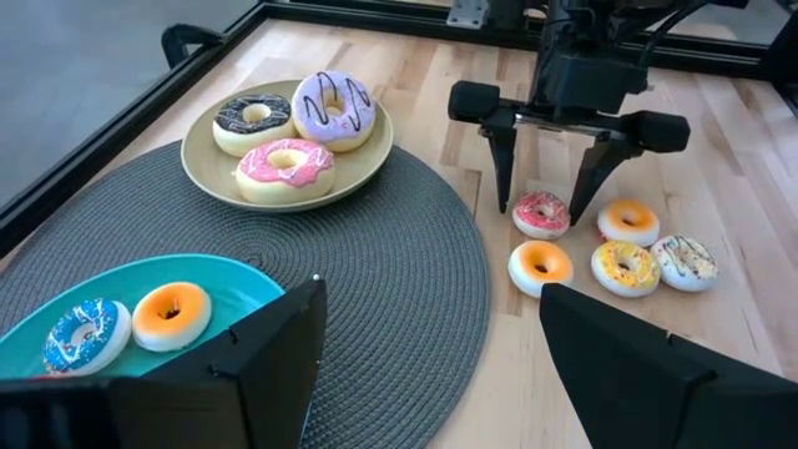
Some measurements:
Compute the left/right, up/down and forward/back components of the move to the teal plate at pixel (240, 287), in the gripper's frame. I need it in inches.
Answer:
5.0 in left, 3.2 in down, 6.2 in forward
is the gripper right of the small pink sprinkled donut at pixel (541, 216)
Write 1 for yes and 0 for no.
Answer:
0
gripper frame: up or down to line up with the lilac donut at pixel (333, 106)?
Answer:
up
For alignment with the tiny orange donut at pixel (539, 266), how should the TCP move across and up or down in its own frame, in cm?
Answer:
9.6 cm right, 8.1 cm down
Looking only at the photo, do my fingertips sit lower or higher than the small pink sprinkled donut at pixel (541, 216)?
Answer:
lower
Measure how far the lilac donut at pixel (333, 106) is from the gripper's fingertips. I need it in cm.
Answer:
about 32.9 cm
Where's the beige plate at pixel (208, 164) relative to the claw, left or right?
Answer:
left
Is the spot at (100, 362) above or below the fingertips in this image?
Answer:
below
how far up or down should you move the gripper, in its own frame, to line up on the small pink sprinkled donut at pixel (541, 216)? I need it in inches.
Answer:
2.0 in down
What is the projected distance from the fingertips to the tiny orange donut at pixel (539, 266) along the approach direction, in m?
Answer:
about 0.192 m
